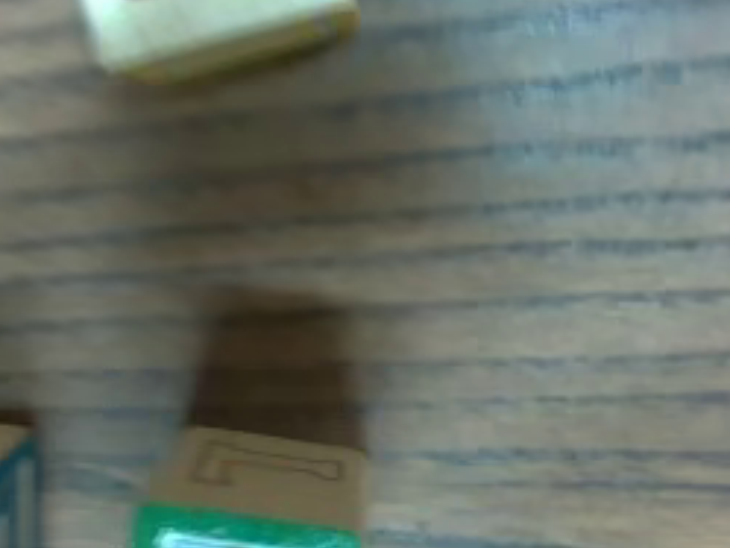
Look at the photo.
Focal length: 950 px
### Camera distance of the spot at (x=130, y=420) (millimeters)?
144

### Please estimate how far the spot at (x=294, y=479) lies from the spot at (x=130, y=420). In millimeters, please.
32

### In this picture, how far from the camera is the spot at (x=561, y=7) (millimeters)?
135

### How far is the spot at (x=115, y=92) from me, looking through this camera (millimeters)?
137

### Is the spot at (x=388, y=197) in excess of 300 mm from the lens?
No.

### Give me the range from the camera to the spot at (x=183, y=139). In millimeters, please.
138

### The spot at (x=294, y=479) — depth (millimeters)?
129

